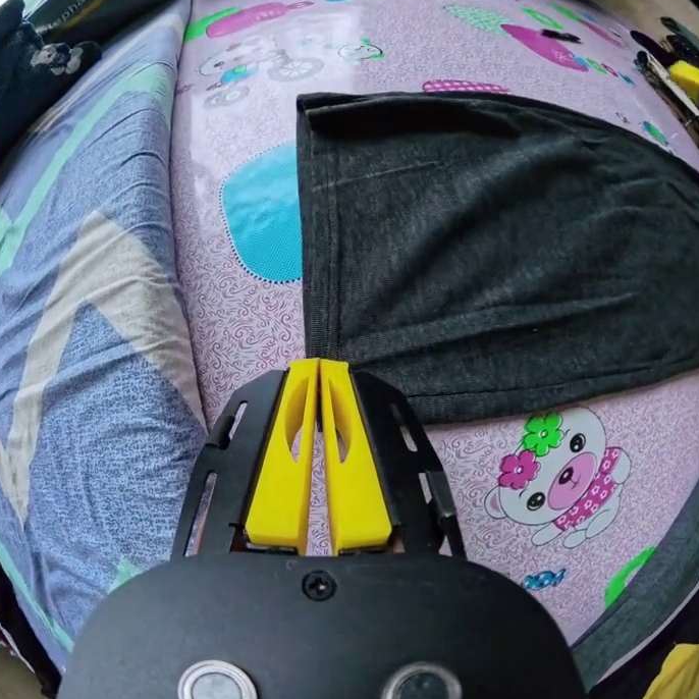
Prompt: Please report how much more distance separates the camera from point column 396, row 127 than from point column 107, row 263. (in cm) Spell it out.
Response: Five centimetres

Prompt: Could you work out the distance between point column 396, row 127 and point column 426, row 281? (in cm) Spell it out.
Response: Thirteen centimetres

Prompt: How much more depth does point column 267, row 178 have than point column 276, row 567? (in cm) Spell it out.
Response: Fourteen centimetres

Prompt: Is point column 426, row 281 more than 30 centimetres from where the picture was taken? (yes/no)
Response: No

